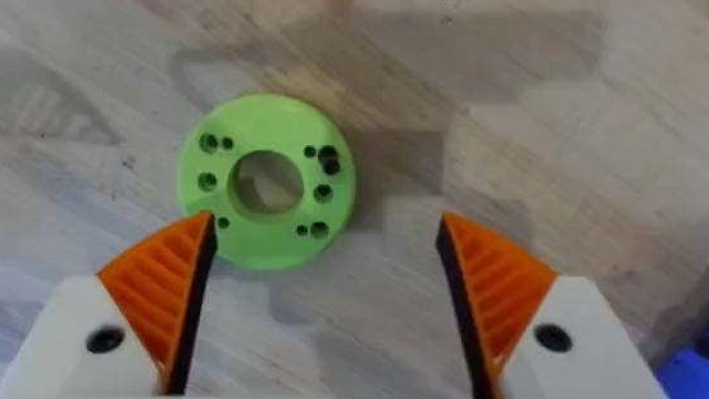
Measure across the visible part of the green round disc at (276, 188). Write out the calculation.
True span: about 8.5 cm
Edges: (212, 112), (325, 246)
Span in pixels = sqrt((325 - 212)^2 + (246 - 112)^2) = 175 px
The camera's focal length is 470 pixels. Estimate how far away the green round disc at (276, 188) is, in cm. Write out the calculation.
Depth = focal length * true span / span in pixels = 470 * 8.5 / 175 = 22.8 cm
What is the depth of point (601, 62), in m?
0.228
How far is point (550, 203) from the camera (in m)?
0.250
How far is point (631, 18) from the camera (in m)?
0.222
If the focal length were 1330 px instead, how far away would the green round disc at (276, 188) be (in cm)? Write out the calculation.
Depth = focal length * true span / span in pixels = 1330 * 8.5 / 175 = 64.6 cm
